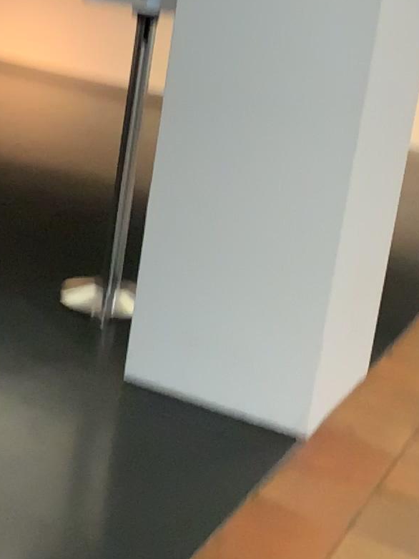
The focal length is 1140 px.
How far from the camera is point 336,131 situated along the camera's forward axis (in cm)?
300

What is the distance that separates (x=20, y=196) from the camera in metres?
4.79

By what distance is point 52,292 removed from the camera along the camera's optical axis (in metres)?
3.86

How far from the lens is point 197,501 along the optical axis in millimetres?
2699

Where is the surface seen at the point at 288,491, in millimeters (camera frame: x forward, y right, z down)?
(2798, 191, 505)

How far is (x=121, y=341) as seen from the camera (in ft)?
11.6

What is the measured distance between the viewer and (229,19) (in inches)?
120

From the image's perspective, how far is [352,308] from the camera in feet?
10.9

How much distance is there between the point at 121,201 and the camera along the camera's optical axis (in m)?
3.94

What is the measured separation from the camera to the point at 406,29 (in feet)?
9.84
